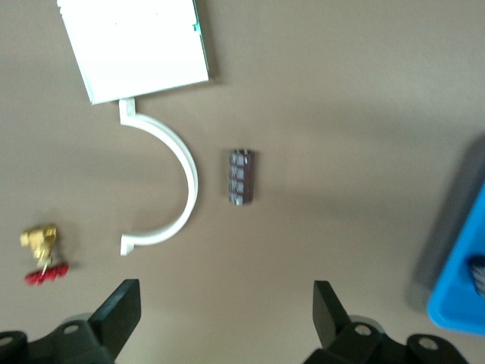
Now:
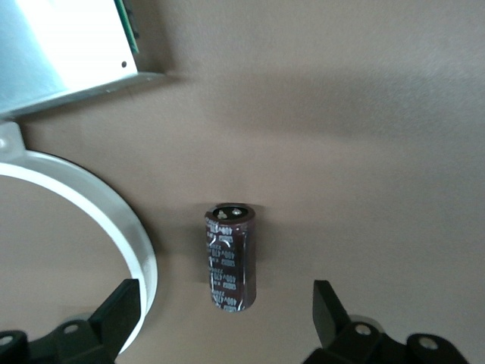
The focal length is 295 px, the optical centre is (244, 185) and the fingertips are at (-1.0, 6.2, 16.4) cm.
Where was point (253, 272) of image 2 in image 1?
[252, 186]
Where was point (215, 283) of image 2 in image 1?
[232, 189]
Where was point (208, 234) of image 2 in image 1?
[230, 161]
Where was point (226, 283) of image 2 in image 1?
[238, 189]
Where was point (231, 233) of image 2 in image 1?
[243, 161]
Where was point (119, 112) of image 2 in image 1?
[187, 97]
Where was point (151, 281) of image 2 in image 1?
[196, 190]
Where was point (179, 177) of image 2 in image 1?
[215, 132]
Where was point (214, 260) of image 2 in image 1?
[233, 175]
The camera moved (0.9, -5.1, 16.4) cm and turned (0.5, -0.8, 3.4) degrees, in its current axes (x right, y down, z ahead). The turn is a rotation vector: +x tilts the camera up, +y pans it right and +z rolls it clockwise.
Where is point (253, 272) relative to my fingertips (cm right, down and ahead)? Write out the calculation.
Match in image 1: (252, 186)
Lens distortion: small
Without the rotation = (252, 186) rotated by (-0.5, 0.8, -3.4) degrees = (256, 188)
Shift in y = 188 - 272 = -84 px
Pixels from centre = 188 - 185 = 3 px
Depth = (focal length * move down - pixels from centre * move ahead) / shift = (295 * (-5.1) - 3 * 16.4) / (-84) = (-1504.5 - 49.2) / (-84) = -1553.7 / (-84) = 18.5 cm
Right of the camera = (x - centre x) * depth / focal length = (253 - 244) * 18.5 / 295 = 0.6 cm
Down from the camera = (y - centre y) * depth / focal length = (272 - 185) * 18.5 / 295 = 5.5 cm
Offset = (right, down, depth) - fingertips = (0.6, 5.5, 18.5) - (-1.0, 6.2, 16.4) = (1.6, -0.7, 2.1) cm
Is that point where the fingertips would close? no
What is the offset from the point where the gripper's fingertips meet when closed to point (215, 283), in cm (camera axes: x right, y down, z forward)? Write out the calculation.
Match in image 1: (232, 189)
Lens distortion: small
Without the rotation = (232, 189) rotated by (-0.5, 0.8, -3.4) degrees = (236, 192)
Shift in y = 192 - 283 = -91 px
Pixels from centre = 192 - 185 = 7 px
Depth = (focal length * move down - pixels from centre * move ahead) / shift = (295 * (-5.1) - 7 * 16.4) / (-91) = (-1504.5 - 114.8) / (-91) = -1619.3 / (-91) = 17.8 cm
Right of the camera = (x - centre x) * depth / focal length = (215 - 244) * 17.8 / 295 = -1.7 cm
Down from the camera = (y - centre y) * depth / focal length = (283 - 185) * 17.8 / 295 = 5.9 cm
Offset = (right, down, depth) - fingertips = (-1.7, 5.9, 17.8) - (-1.0, 6.2, 16.4) = (-0.7, -0.3, 1.4) cm
Is that point where the fingertips would close? maybe
